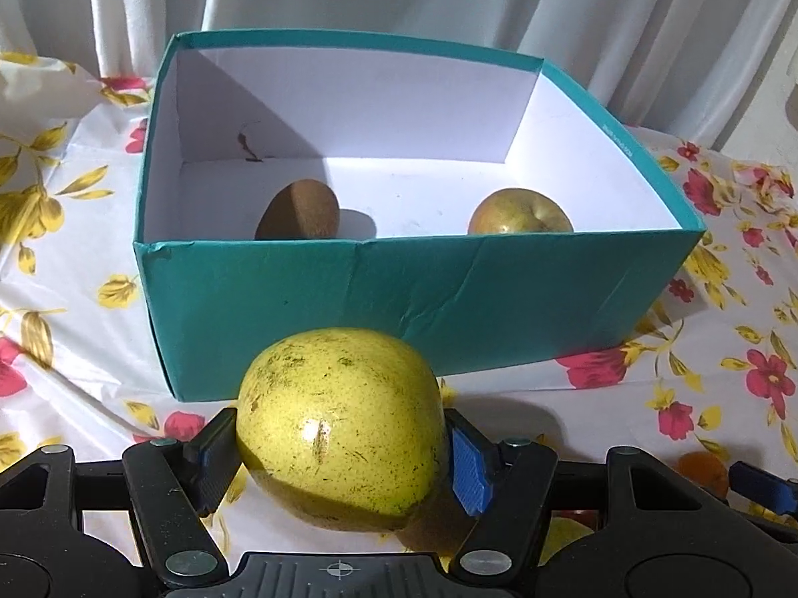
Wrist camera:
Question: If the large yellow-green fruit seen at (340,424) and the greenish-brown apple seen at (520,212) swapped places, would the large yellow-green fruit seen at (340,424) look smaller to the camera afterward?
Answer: yes

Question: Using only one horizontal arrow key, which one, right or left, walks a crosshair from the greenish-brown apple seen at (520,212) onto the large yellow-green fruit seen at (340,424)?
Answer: left

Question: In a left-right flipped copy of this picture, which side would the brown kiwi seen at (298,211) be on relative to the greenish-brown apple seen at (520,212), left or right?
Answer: right

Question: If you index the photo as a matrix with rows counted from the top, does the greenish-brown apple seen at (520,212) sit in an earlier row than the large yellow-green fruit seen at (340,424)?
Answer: yes

